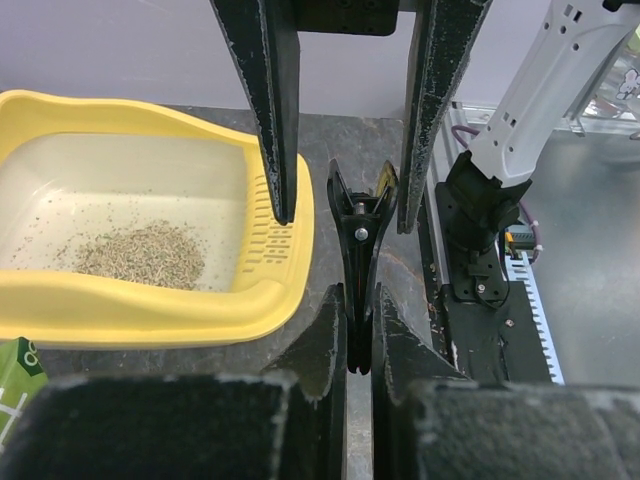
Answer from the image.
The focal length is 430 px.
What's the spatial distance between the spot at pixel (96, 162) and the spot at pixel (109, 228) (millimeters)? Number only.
88

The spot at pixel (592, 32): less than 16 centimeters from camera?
no

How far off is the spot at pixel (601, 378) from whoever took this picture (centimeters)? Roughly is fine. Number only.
48

